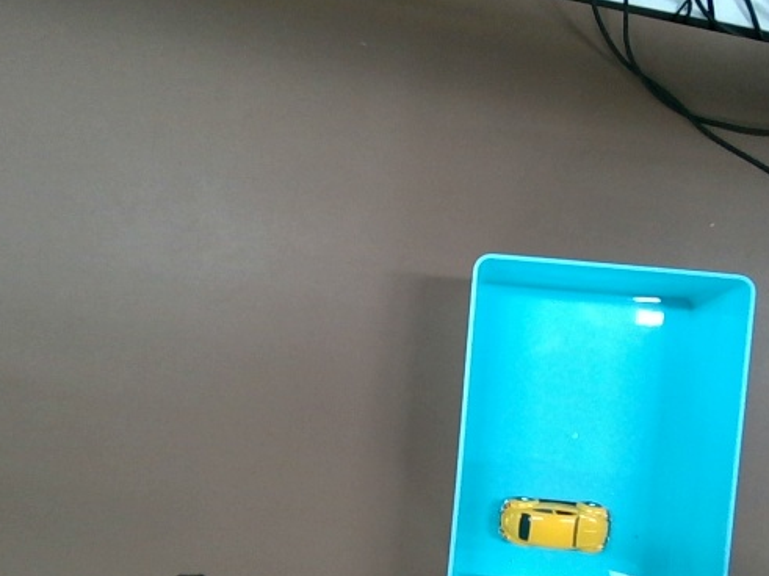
[request] Can you estimate how wide the yellow beetle car actually is, in mm? Answer in JSON.
[reply] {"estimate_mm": 45}
[request] What depth does the camera see the turquoise bin at, in mm? Answer in JSON.
[reply] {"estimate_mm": 608}
[request] Need to know how long the yellow beetle car is before moving on. I need it in mm. Answer in JSON.
[reply] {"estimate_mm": 105}
